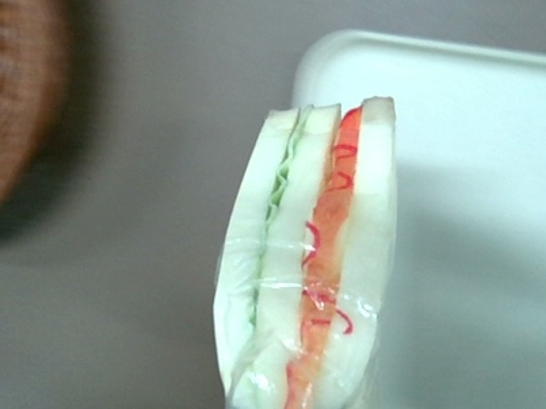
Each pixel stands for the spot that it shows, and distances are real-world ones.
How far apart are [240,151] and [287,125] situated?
0.158 metres

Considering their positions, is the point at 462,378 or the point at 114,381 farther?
the point at 114,381

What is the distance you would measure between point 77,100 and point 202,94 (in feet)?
0.303

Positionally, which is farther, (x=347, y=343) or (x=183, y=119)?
(x=183, y=119)

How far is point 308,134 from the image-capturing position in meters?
0.187

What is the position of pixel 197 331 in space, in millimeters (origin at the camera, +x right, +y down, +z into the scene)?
(-54, 92, 384)

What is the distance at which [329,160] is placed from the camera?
17.6 centimetres

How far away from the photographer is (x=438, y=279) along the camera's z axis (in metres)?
0.320

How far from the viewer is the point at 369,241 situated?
0.151m

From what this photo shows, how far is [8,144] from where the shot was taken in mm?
334

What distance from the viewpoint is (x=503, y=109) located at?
0.955 ft

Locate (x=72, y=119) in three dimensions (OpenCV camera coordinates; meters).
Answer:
(-0.137, -0.058, 0.384)

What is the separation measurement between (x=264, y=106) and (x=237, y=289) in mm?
207

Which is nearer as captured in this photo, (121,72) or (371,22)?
(371,22)

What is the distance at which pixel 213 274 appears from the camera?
37.2 centimetres

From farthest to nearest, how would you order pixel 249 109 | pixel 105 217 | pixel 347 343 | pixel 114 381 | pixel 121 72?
pixel 114 381 → pixel 105 217 → pixel 121 72 → pixel 249 109 → pixel 347 343

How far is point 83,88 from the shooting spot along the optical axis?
14.83 inches

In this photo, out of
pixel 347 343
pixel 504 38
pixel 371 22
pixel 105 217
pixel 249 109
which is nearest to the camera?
pixel 347 343

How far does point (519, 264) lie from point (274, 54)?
0.197m

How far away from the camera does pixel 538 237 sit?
0.295 metres

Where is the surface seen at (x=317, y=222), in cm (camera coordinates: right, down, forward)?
(1.4, 0.6, 15.8)

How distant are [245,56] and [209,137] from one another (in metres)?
0.057

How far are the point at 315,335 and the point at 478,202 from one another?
20.5 centimetres
